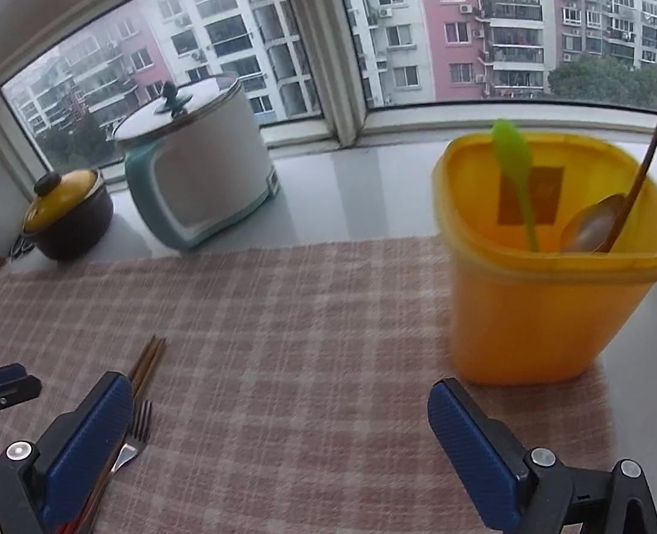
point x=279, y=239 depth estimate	40 centimetres.
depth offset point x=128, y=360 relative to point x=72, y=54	-13 centimetres.
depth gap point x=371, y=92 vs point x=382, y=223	12 centimetres.
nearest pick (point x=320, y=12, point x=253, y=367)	Point x=253, y=367.
